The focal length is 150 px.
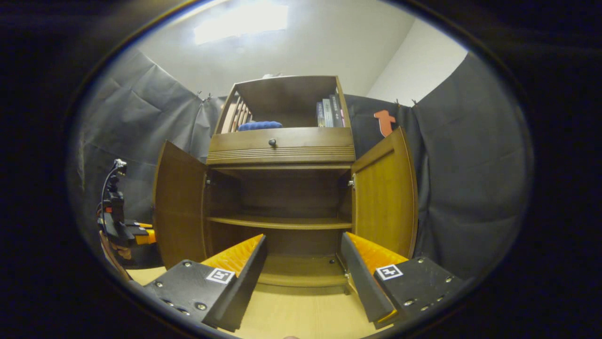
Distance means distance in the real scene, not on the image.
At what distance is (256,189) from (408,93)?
5.998ft

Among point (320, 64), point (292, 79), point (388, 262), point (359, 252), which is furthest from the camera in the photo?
point (320, 64)

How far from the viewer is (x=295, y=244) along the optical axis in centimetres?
75.9

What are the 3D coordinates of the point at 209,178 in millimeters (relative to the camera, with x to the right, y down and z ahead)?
(-359, 23, 502)

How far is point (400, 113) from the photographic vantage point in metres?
1.00

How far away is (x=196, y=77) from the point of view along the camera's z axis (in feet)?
4.80

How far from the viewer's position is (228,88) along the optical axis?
1.91m

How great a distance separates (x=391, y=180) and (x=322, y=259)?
0.69m

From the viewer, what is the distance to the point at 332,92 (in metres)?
0.75

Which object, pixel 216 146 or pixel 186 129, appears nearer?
pixel 216 146

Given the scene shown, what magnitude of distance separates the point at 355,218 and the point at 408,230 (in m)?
0.28

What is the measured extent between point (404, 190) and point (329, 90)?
2.550ft

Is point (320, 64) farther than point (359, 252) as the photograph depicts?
Yes

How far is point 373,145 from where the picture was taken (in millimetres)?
930

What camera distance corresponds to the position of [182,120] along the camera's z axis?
0.69 meters

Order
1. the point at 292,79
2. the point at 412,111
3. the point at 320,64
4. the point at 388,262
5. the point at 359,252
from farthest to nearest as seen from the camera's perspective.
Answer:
the point at 320,64 → the point at 412,111 → the point at 292,79 → the point at 359,252 → the point at 388,262

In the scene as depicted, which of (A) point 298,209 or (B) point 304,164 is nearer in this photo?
(B) point 304,164

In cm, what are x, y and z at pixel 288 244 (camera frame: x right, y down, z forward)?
(-7.7, 45.5, 75.8)

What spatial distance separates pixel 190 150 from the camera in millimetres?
787

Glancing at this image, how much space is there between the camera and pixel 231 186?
681mm

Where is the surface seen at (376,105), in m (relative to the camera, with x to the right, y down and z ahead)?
(0.622, -0.643, 1.021)

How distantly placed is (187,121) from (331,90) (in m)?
0.96

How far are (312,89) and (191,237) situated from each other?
3.151 feet
